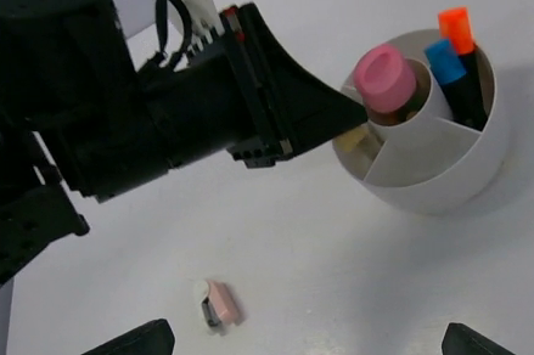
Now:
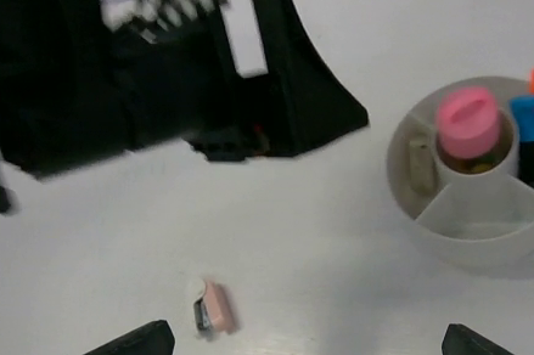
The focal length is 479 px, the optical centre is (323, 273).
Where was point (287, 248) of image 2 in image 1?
[274, 237]
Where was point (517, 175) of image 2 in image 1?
[449, 116]
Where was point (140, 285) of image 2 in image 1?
[157, 299]
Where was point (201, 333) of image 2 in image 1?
[213, 329]
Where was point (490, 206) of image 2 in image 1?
[433, 151]
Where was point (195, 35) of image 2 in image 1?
moved
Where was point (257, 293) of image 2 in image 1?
[255, 283]
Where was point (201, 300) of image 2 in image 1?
[207, 299]
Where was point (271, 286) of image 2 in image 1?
[266, 274]
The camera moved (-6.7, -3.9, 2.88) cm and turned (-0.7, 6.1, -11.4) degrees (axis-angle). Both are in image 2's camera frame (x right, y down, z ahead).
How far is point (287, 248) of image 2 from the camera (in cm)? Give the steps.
In image 1: (274, 237)
Lens distortion: small
With the camera's turn undone = (274, 237) rotated by (0.7, -6.1, 11.4) degrees = (231, 216)
Disparity in x = 231 − 287 = -56 px
Pixels from centre = 231 − 323 = -92 px
Depth = (focal length × move right − pixels from centre × move ahead) ÷ disparity = (479 × (-6.7) − (-92) × 2.88) ÷ (-56) = (-3209.3 − (-264.96)) ÷ (-56) = -2944.34 ÷ (-56) = 52.6 cm
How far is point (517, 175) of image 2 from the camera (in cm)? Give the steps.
In image 1: (449, 116)
Lens distortion: small
With the camera's turn undone = (449, 116) rotated by (0.7, -6.1, 11.4) degrees = (425, 136)
Disparity in x = 425 − 517 = -92 px
Pixels from centre = 425 − 323 = 102 px
Depth = (focal length × move right − pixels from centre × move ahead) ÷ disparity = (479 × (-6.7) − 102 × 2.88) ÷ (-92) = (-3209.3 − 293.76) ÷ (-92) = -3503.06 ÷ (-92) = 38.1 cm
